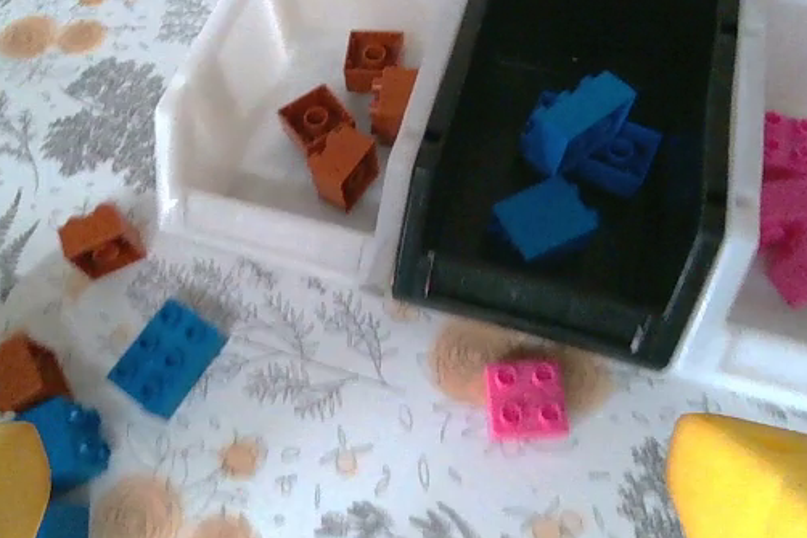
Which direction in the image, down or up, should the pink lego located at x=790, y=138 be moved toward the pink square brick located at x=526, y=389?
Down
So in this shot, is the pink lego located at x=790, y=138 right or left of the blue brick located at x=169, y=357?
Right
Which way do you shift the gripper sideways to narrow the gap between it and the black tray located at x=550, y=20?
Right
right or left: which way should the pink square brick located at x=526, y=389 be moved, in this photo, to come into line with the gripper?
Left
